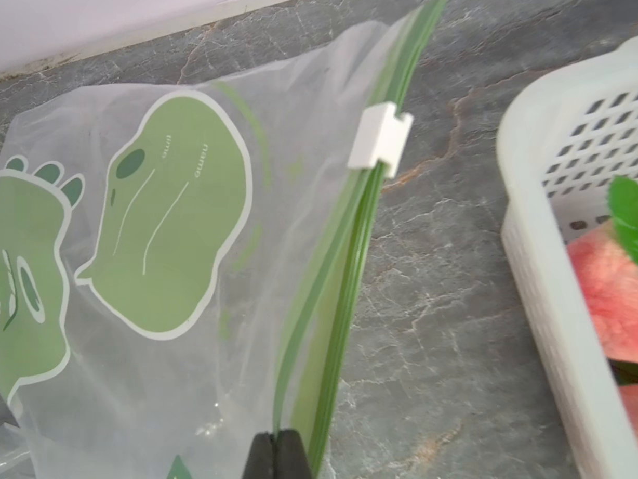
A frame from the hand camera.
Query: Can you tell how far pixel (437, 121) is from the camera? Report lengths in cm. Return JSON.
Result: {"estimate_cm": 29}
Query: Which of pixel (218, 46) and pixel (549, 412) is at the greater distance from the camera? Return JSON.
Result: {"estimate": "pixel (218, 46)"}
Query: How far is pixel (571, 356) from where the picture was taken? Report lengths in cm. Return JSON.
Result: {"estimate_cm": 14}
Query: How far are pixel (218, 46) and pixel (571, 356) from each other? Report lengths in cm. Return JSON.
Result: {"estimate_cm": 33}
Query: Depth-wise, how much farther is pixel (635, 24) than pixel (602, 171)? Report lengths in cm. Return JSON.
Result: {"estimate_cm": 6}
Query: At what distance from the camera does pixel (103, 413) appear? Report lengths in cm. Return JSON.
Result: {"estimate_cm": 24}
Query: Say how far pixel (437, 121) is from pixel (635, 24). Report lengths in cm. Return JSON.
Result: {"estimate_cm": 16}
